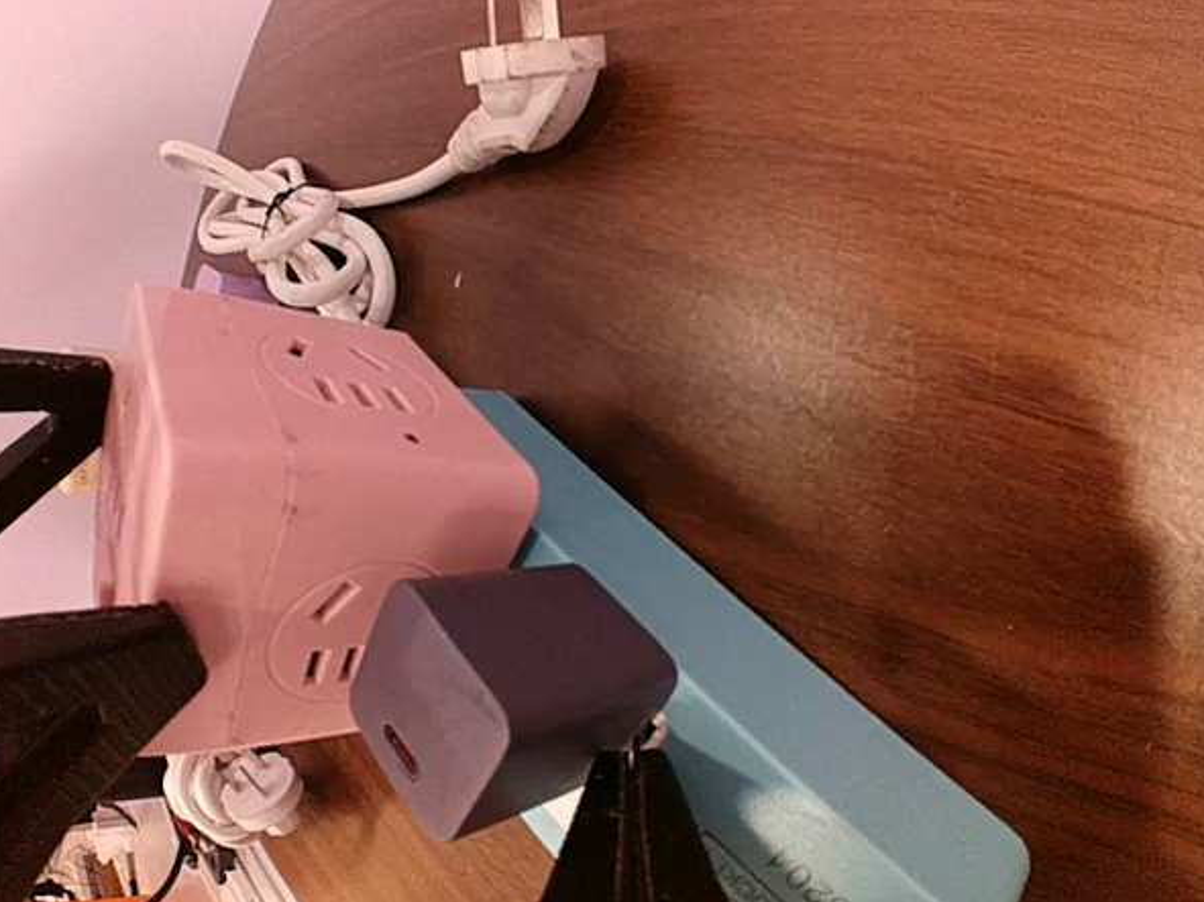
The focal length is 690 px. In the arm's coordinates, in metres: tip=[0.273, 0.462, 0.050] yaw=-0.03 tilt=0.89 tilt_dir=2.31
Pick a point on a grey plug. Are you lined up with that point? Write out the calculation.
Grey plug: at (506, 713)
Where the gripper would land if lowered vertically: (628, 782)
Error right in the image ≈ 0.006 m, after correcting for the viewing angle (in raw pixels, the point is left of the landing spot)
Error up in the image ≈ 0.017 m
Image right, in the arm's axes = (cos(yaw), sin(yaw)) = (cos(-0.03), sin(-0.03)) = (1.000, -0.030)
Image up, in the arm's axes = (-sin(yaw), cos(yaw)) = (0.030, 1.000)
Move = error right × image right + error up × image up = 0.006 × (1.000, -0.030) + 0.017 × (0.030, 1.000) = (0.007, 0.017) m
Goal = tip + move = (0.273, 0.462) + (0.007, 0.017) = (0.280, 0.479) m
Distance to move = √(0.007² + 0.017²) = 0.018 m
Lined up (within 0.02 m)? 0.018 < 0.02, so yes
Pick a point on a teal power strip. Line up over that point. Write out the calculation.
Teal power strip: at (769, 742)
Where the gripper would land if lowered vertically: (628, 782)
Error right in the image ≈ 0.018 m
Error up in the image ≈ 0.008 m
Image right, in the arm's axes = (cos(yaw), sin(yaw)) = (cos(-0.03), sin(-0.03)) = (1.000, -0.030)
Image up, in the arm's axes = (-sin(yaw), cos(yaw)) = (0.030, 1.000)
Move = error right × image right + error up × image up = 0.018 × (1.000, -0.030) + 0.008 × (0.030, 1.000) = (0.018, 0.007) m
Goal = tip + move = (0.273, 0.462) + (0.018, 0.007) = (0.291, 0.469) m
Distance to move = √(0.018² + 0.007²) = 0.019 m
Lined up to begin with (within 0.02 m)? 0.019 < 0.02, so yes
